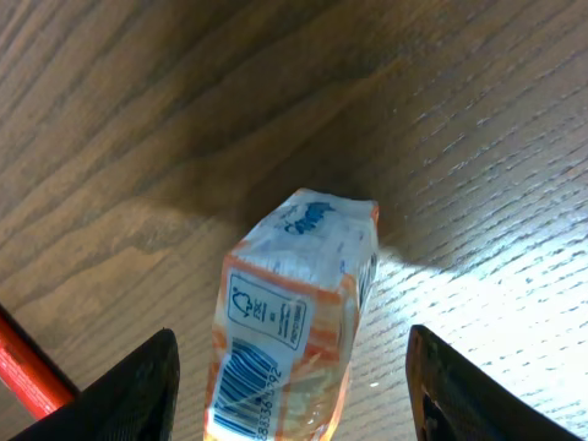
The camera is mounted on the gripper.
For the point at x=226, y=53 versus the point at x=459, y=399, closer to the camera is the point at x=459, y=399.
The camera is separated from the point at x=490, y=341 by 12 centimeters.
The point at x=523, y=31 has a depth from the camera of 9 centimeters.
Weighing the point at x=102, y=256 against the point at x=430, y=271 for camera distance, the nearer is the point at x=430, y=271.
The point at x=475, y=145 sits 10 centimeters from the camera.
